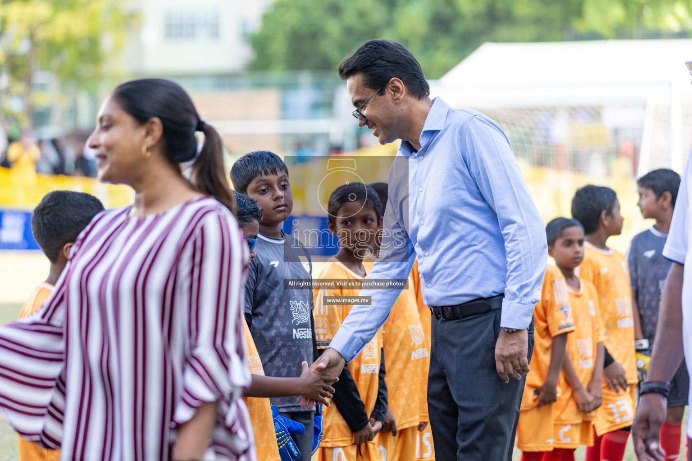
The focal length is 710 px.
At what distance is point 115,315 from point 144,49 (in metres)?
48.3

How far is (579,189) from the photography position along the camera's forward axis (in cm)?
495

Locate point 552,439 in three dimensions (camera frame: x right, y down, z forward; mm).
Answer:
(1169, 1184, 4020)

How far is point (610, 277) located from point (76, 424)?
383cm

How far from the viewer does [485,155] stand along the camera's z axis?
2664 mm

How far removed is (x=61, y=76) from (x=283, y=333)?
28.1m

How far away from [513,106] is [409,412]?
38.0 ft

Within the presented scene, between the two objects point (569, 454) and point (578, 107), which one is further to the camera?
point (578, 107)

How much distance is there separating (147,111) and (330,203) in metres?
2.13

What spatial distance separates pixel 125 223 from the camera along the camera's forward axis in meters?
1.80

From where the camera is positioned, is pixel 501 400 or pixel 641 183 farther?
pixel 641 183

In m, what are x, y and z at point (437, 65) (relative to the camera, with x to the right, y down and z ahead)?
(4.27, -7.72, 33.03)

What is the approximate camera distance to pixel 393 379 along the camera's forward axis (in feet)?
12.3

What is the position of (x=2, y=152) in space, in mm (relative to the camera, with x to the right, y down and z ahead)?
(-9253, -2091, 19062)

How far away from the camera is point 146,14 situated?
4641cm

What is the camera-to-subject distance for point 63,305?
1.82 m

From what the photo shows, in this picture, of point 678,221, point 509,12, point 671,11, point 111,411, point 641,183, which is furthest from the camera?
point 509,12

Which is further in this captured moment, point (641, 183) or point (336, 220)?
point (641, 183)

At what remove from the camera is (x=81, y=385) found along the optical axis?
169 cm

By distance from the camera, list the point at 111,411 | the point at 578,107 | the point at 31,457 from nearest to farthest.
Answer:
1. the point at 111,411
2. the point at 31,457
3. the point at 578,107

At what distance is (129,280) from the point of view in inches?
63.5

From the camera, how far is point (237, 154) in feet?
90.4

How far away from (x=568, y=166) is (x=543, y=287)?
12.7 metres
